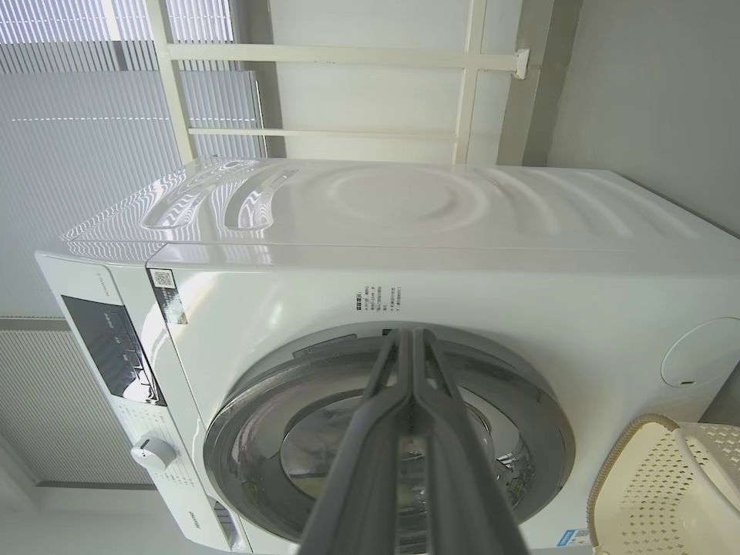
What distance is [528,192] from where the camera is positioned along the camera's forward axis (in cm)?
55.3

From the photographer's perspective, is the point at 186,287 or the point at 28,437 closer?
the point at 186,287

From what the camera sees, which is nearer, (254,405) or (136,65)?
(254,405)

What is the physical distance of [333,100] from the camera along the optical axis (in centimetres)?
102.2

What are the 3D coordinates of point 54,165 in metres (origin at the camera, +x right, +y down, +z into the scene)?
(-0.927, -0.330, 1.148)

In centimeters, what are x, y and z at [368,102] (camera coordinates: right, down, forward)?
(-0.4, -47.3, 101.9)

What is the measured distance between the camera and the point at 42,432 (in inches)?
69.34

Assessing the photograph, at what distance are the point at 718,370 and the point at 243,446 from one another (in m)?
0.57

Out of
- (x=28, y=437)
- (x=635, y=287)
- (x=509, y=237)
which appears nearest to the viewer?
(x=635, y=287)

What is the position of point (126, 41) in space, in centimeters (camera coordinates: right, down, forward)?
(-62.1, -60.3, 97.9)

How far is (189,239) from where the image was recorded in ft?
1.38

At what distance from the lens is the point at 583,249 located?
398 millimetres

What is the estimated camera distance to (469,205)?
1.662 feet

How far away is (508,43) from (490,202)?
70.4 cm

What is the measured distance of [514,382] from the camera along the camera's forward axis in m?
0.37

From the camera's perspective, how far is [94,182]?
1.17 metres

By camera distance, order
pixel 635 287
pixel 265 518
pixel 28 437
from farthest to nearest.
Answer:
pixel 28 437, pixel 265 518, pixel 635 287

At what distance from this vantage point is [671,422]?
1.295 ft

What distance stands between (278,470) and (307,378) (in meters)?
0.21

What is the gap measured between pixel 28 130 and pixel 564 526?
1.62 m

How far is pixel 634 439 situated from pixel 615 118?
22.27 inches

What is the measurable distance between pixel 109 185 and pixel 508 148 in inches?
46.00
